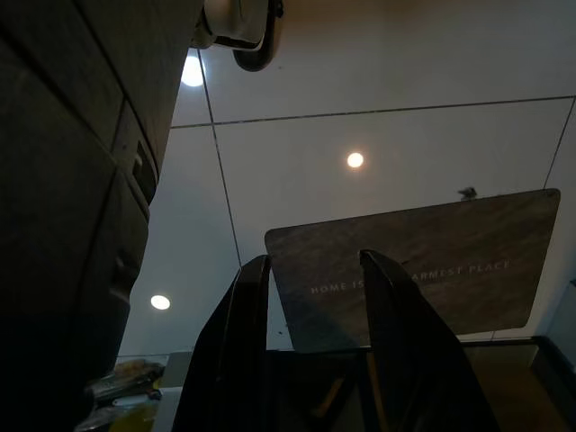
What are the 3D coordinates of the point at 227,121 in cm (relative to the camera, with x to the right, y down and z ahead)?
(-9.7, -14.1, 58.4)

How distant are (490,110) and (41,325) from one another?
25.54 inches

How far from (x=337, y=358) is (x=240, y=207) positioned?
47.1 cm

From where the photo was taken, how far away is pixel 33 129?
7.8 cm

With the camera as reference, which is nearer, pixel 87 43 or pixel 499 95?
pixel 87 43

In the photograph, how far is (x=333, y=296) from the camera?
78.7 centimetres

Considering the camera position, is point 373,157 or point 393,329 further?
point 373,157

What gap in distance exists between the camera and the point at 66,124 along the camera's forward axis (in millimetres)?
87

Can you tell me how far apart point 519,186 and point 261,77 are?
48.9cm

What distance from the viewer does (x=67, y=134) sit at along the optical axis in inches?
3.46

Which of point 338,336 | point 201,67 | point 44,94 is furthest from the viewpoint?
point 338,336

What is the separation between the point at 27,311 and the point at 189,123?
1.849 ft

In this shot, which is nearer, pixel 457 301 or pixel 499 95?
pixel 499 95

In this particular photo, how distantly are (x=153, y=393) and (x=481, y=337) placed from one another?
0.778 metres

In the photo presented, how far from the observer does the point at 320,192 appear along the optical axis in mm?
654

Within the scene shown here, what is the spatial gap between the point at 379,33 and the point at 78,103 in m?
0.503

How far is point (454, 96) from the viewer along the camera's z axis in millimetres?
559

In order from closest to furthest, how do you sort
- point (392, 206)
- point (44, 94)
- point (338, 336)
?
point (44, 94) < point (392, 206) < point (338, 336)

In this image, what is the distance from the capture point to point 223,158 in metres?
0.621

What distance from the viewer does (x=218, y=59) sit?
53.1cm

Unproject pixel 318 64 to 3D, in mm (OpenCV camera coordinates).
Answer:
(44, -211, 531)

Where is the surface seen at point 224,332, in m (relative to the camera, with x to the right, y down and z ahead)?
(-0.013, 0.026, 0.075)

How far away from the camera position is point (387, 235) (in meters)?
0.702
